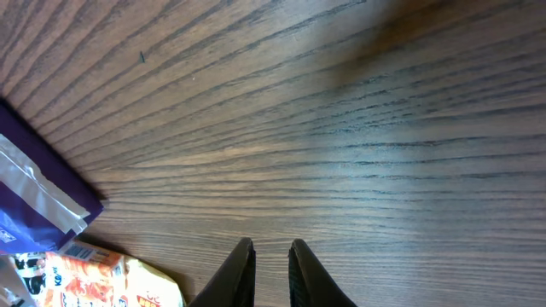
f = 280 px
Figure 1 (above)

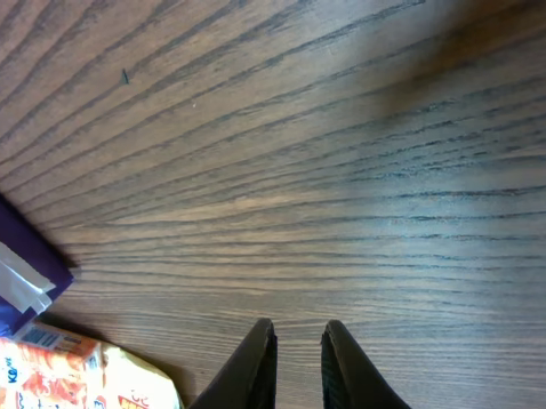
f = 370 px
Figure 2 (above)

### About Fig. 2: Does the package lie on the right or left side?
left

